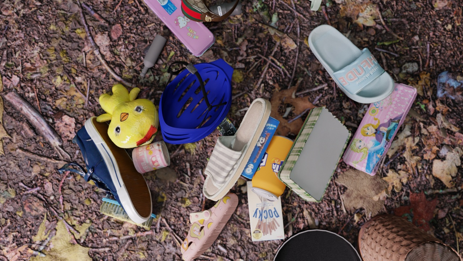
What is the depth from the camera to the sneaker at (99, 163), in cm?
80.2
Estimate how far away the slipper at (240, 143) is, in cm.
78.3
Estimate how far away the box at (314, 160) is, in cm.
77.3
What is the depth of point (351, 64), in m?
0.767
